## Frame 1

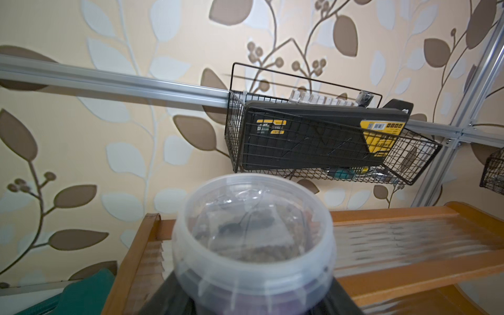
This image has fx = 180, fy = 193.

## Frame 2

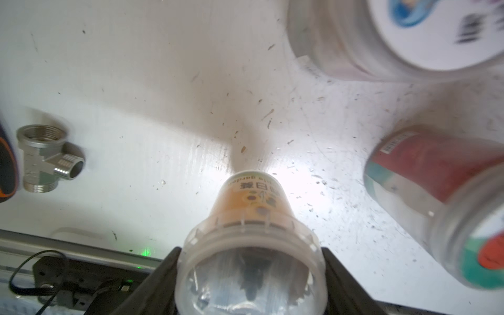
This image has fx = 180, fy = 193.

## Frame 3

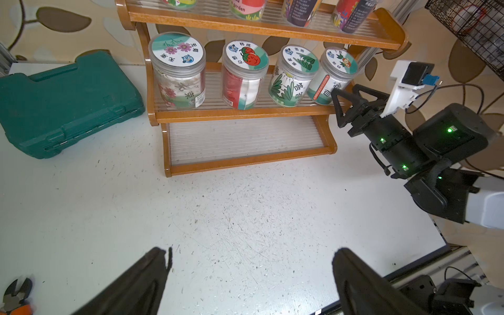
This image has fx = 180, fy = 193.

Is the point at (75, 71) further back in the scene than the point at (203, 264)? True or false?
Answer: true
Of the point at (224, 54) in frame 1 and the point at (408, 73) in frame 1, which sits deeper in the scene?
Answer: the point at (408, 73) in frame 1
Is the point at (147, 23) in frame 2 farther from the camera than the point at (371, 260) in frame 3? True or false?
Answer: false
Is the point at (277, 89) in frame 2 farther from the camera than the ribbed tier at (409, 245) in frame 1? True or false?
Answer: false
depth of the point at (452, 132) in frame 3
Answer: roughly 10.1 inches
